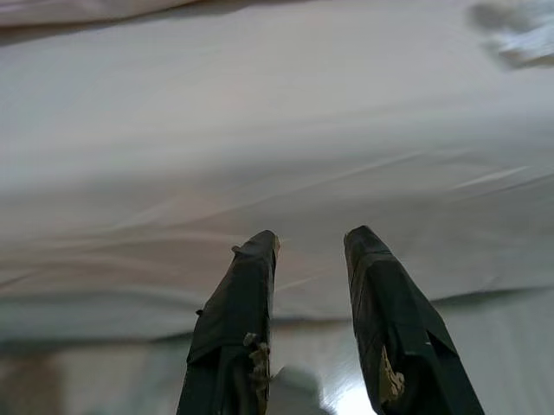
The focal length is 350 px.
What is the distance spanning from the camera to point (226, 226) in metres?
0.235

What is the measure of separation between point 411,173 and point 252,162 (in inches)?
3.87

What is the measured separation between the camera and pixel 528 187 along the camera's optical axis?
233 millimetres

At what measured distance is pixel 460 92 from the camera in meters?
0.199

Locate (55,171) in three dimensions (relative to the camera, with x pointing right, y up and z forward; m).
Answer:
(-0.127, 0.019, 0.201)

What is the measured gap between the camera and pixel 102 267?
10.16 inches

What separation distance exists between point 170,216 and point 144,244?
0.119ft

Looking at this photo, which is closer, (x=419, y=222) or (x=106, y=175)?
(x=106, y=175)

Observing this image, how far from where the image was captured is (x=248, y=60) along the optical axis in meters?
0.218

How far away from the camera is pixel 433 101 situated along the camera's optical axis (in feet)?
0.655

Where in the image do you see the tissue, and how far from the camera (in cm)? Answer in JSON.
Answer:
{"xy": [520, 35], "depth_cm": 20.6}

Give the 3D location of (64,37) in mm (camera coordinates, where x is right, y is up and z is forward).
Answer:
(-148, 117, 245)

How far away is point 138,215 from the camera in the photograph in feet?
0.718

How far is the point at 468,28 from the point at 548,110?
0.224 ft

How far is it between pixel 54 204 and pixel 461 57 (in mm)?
257

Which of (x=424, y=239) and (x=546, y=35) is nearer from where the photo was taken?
(x=546, y=35)

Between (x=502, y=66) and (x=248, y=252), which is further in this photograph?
(x=502, y=66)

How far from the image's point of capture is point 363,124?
0.658 feet
